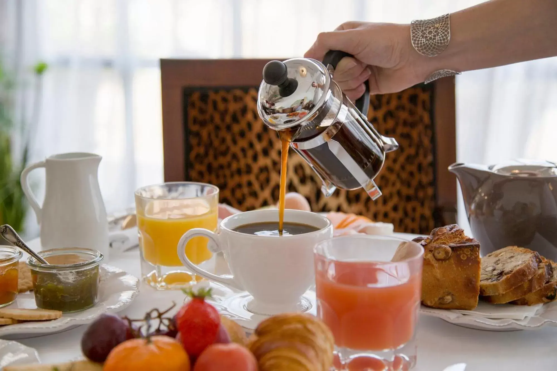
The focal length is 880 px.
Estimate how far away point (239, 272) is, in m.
0.74
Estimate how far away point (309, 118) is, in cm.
74.9
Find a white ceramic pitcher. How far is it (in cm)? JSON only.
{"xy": [70, 203], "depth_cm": 86.7}
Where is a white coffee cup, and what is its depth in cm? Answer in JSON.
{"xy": [264, 258], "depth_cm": 72.5}
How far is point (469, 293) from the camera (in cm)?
71.6
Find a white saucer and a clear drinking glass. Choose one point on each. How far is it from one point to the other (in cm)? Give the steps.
White saucer: pixel (241, 305), depth ≈ 75.0 cm
Clear drinking glass: pixel (369, 298), depth ≈ 63.2 cm
Offset in the image plane ≈ 10.0 cm
Depth offset = 75.0 - 63.2 = 11.8 cm
Straight-line distance = √(offset in the image plane² + depth offset²) = √(10.0² + 11.8²) = 15.5 cm
